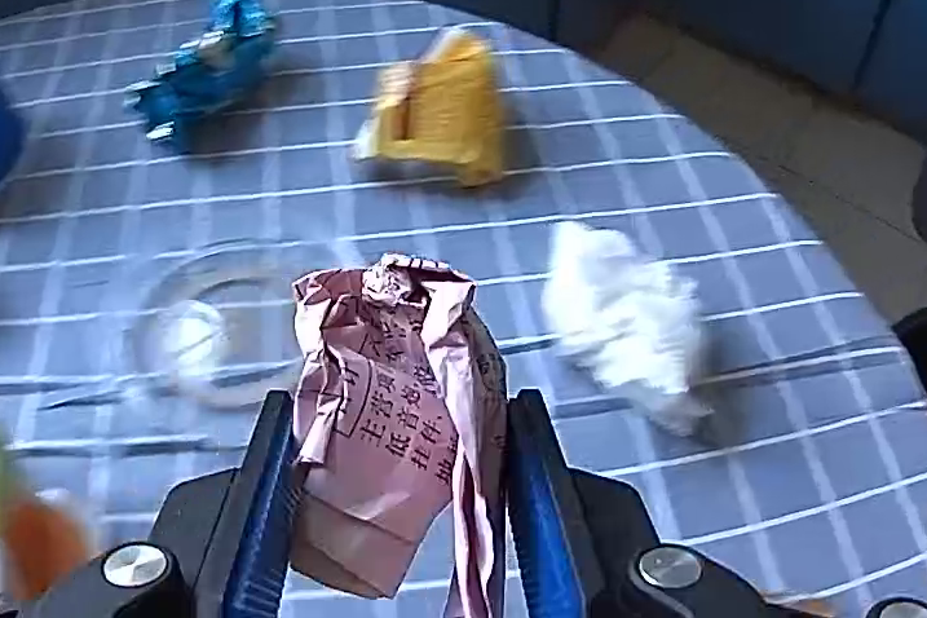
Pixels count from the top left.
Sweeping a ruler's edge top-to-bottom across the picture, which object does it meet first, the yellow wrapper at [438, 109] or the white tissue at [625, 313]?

the yellow wrapper

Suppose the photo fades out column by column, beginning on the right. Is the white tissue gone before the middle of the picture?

yes

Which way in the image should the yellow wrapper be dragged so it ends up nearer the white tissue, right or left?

right

